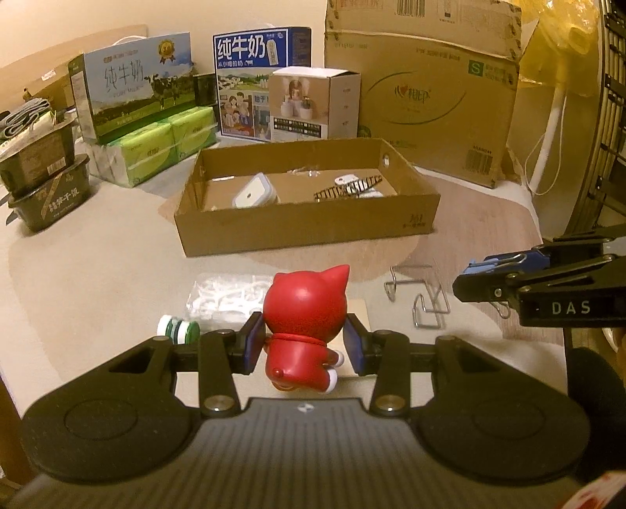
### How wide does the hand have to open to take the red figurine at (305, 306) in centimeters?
approx. 4 centimeters

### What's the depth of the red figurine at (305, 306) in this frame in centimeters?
approx. 13 centimeters

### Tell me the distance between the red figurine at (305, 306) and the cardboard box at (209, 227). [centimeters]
approx. 22 centimeters

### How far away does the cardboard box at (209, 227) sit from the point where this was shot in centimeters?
approx. 32 centimeters

